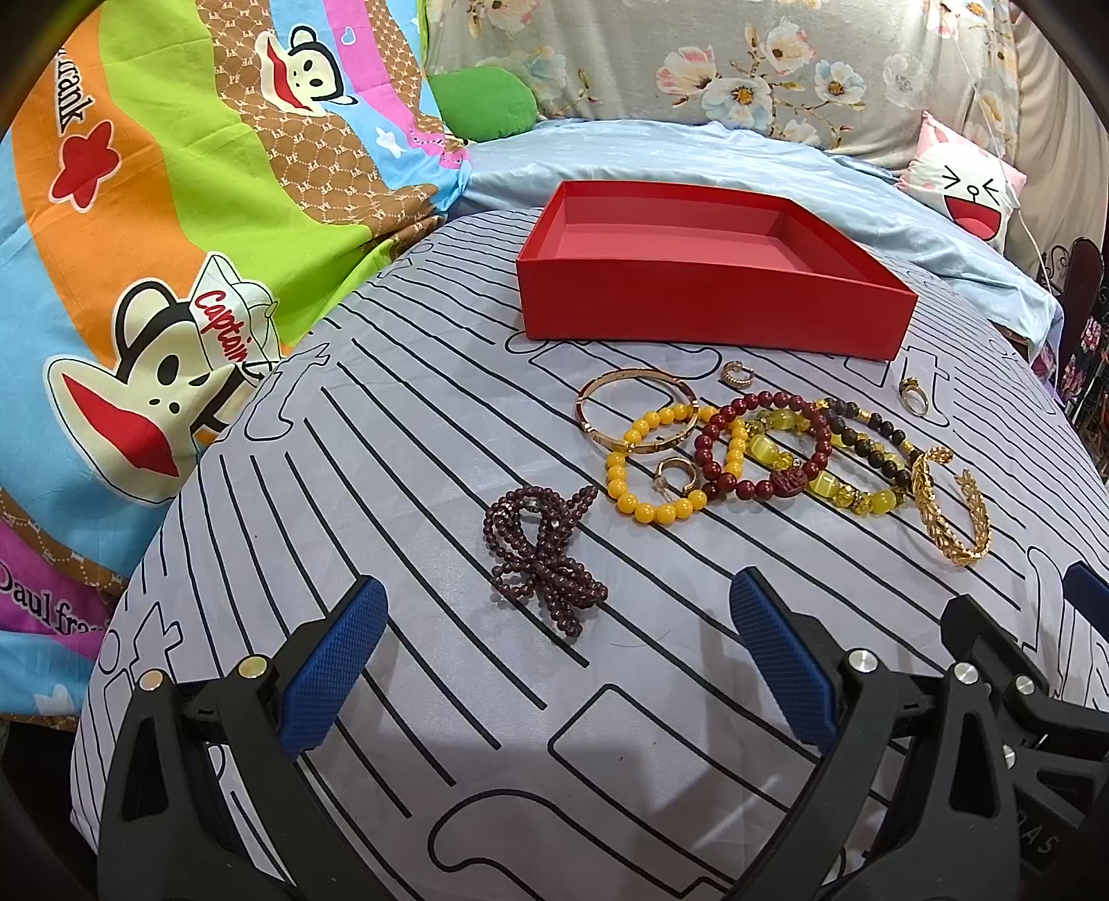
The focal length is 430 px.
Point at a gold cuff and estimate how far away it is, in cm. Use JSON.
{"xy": [602, 439], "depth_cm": 17.7}
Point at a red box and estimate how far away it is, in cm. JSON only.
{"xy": [617, 260], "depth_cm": 19.4}
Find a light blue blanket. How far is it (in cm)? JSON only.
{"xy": [518, 173], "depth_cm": 50.0}
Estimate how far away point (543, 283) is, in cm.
20.8
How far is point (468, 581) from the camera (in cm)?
14.0
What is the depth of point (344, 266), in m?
0.354
